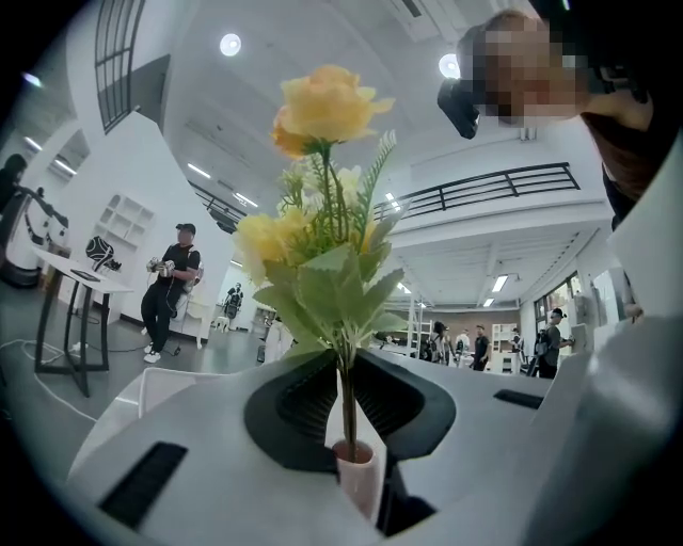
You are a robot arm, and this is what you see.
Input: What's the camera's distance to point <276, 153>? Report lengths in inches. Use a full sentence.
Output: In this image, the depth of point <276, 153> is roughly 176 inches.
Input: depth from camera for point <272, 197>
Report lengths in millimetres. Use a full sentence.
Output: Measured from the camera, point <272, 197> is 6483 millimetres away.
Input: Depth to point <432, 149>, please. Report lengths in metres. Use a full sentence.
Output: Point <432, 149> is at a depth of 3.26 metres.
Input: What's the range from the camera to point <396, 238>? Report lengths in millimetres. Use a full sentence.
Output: Relative to the camera, point <396, 238> sits at a depth of 2695 millimetres.
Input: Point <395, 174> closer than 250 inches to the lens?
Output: yes
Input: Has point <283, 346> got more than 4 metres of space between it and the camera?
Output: no
